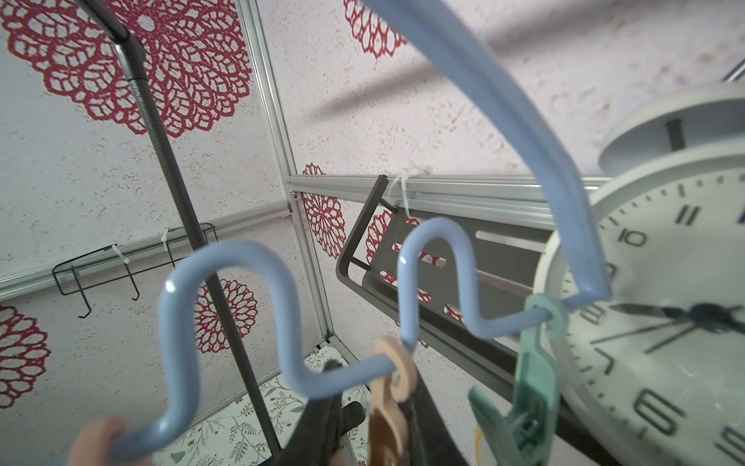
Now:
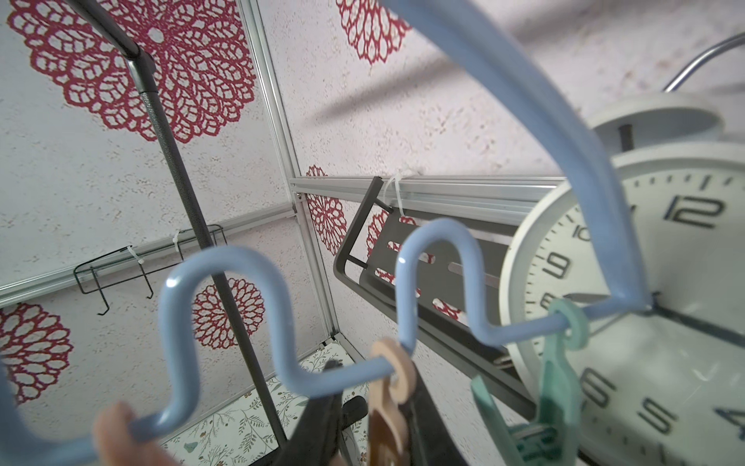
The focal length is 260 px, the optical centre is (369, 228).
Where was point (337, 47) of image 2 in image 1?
[340, 40]
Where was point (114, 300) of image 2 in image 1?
[97, 302]
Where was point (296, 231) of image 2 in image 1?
[290, 231]
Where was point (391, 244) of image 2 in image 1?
[395, 245]
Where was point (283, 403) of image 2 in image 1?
[276, 409]
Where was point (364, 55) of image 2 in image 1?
[370, 48]
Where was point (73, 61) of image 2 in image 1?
[55, 46]
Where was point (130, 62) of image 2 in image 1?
[118, 47]
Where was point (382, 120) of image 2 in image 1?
[387, 116]
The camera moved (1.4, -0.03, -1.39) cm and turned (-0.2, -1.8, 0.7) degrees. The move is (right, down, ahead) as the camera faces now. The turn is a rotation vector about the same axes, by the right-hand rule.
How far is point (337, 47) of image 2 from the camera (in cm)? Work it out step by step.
Match in image 1: (340, 40)
Lens distortion: small, but non-square pixels can throw off triangulation
Depth by eye ≈ 37.0 cm
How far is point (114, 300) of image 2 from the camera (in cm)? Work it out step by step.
Match in image 1: (97, 302)
Lens distortion: small
With the camera's turn undone = (97, 302) rotated by (0.2, 1.8, -0.7) degrees = (115, 302)
Disparity in y = 302 - 300 = 2 px, too small to triangulate
Depth by eye ≈ 53.8 cm
